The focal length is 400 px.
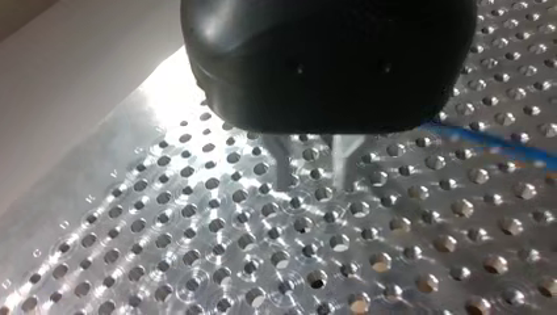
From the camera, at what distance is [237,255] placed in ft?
0.632

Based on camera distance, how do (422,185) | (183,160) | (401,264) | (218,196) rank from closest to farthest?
(401,264) → (422,185) → (218,196) → (183,160)

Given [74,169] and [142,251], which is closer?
[142,251]

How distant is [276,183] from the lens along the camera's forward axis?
212 mm

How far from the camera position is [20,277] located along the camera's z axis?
0.698 feet

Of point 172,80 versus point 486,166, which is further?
point 172,80

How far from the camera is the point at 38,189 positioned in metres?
0.252

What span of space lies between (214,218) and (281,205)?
0.036 metres

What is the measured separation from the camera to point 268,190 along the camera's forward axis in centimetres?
21.1

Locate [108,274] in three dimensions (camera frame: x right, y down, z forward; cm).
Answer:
(-8.8, 5.3, 20.2)

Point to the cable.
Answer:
(499, 142)

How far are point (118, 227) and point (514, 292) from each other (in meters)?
0.191

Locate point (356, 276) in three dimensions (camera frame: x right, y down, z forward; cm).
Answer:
(3.2, 4.6, 17.3)

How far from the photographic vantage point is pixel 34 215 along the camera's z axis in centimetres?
23.9

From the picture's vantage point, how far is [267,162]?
0.223 meters

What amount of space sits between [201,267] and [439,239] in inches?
4.34

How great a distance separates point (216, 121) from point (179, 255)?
9.1cm

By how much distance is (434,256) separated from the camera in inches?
6.73
